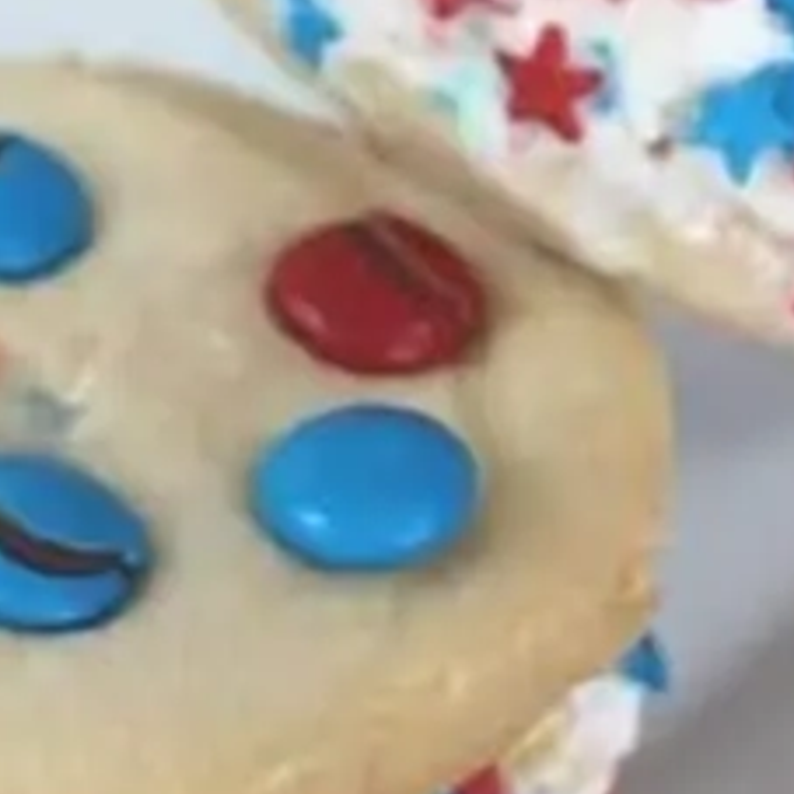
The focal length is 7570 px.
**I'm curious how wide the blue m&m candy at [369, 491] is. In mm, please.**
approximately 13 mm

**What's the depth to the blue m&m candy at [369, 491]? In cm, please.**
approximately 44 cm

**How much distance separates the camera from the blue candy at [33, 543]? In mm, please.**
approximately 440 mm

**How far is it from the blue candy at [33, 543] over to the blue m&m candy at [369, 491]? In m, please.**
approximately 0.02 m

